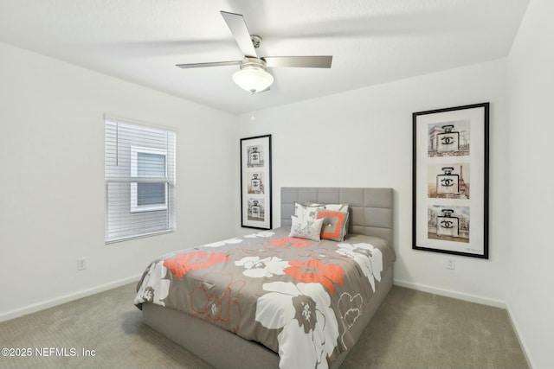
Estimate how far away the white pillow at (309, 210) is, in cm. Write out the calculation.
Edges: (294, 205), (324, 207)
Real span ≈ 37.9 cm
Span in the image = √((324 − 294)² + (207 − 205)²) = 30 px
Focal length ≈ 260 px
Distance = focal length × real span / span in the image = 260 × 37.9 / 30 = 328.5 cm
